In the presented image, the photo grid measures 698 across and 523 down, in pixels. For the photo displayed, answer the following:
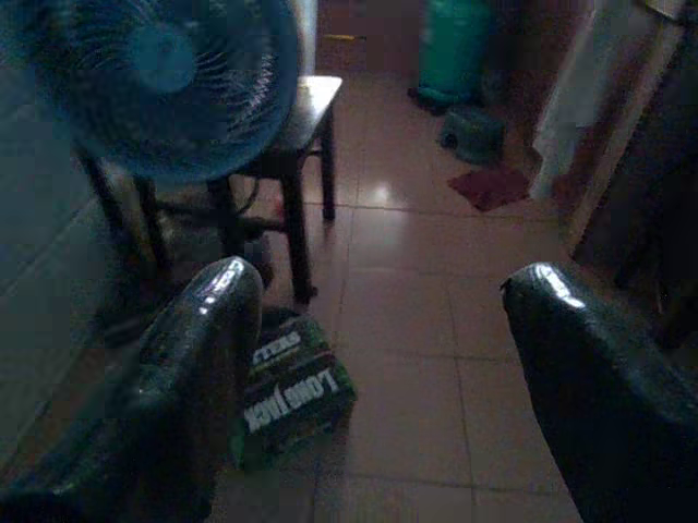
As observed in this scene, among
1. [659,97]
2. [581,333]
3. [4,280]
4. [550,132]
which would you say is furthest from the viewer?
[550,132]

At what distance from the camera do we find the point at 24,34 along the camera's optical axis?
0.373 metres

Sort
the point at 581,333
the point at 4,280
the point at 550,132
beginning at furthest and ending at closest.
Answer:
the point at 550,132, the point at 4,280, the point at 581,333

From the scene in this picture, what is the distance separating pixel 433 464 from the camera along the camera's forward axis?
0.777 m

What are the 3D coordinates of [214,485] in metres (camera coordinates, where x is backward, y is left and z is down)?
(-0.077, 0.024, 0.040)

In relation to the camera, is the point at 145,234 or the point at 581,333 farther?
the point at 145,234

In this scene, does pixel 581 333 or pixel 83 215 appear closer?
pixel 581 333

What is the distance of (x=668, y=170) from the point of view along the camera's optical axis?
1011 millimetres

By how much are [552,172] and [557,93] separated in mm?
227

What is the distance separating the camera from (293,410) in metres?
0.713

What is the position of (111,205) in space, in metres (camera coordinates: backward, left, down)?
(-0.885, 0.477, -0.102)

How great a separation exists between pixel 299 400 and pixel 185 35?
548 mm

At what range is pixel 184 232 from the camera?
104.6 centimetres

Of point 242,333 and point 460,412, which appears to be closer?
point 242,333

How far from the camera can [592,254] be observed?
3.932 feet

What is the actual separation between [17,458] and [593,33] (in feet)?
4.829

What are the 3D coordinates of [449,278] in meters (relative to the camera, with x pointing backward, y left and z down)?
(-1.104, -0.248, 0.055)

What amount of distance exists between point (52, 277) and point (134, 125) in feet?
1.788

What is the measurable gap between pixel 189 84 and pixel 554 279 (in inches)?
15.79

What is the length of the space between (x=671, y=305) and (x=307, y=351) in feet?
2.104

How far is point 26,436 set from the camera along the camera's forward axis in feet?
2.589

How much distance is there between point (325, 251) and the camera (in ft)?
3.851

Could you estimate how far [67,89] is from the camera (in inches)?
15.71
